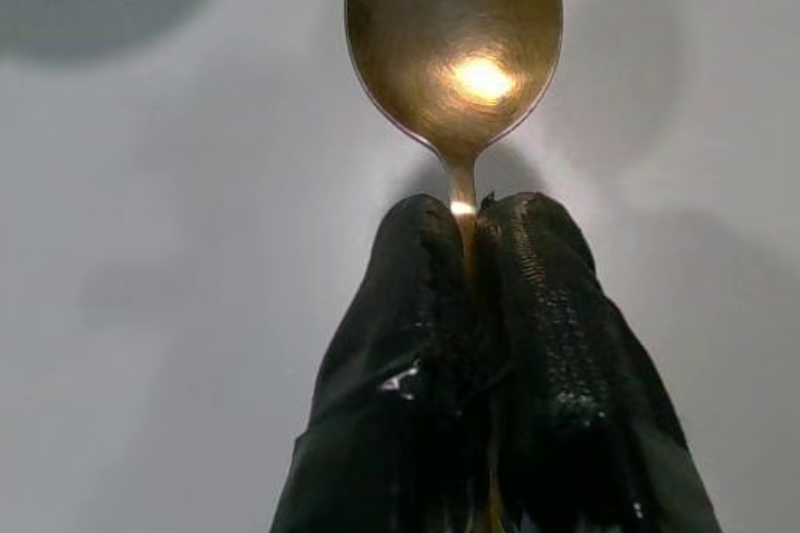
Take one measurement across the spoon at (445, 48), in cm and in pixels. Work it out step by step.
Physical size ~ 4.0 cm
Edges: (349, 48), (557, 48)
Size in the image = 557 - 349 = 208 px
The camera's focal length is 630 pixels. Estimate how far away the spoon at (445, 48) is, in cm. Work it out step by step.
Distance from the camera = focal length * physical size / size in the image = 630 * 4.0 / 208 = 12.1 cm
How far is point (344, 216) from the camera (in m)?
0.15
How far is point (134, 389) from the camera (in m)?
0.14
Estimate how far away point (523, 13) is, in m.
0.12
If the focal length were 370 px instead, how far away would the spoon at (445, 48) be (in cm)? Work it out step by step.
Distance from the camera = focal length * physical size / size in the image = 370 * 4.0 / 208 = 7.1 cm
